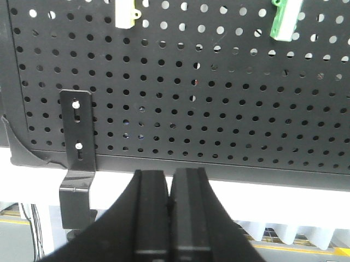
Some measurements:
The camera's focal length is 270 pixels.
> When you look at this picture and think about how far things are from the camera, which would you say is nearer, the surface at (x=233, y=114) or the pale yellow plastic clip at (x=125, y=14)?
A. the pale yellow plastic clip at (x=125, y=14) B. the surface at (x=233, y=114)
A. the pale yellow plastic clip at (x=125, y=14)
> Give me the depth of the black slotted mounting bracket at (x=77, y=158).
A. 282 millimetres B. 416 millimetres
A. 282 millimetres
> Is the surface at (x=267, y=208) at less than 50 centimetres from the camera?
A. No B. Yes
B. Yes
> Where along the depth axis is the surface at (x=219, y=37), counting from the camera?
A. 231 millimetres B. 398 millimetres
A. 231 millimetres
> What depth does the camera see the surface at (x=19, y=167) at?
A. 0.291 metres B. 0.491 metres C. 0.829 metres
A. 0.291 metres
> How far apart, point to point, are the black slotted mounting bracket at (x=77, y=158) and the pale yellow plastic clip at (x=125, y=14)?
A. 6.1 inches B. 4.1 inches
A. 6.1 inches
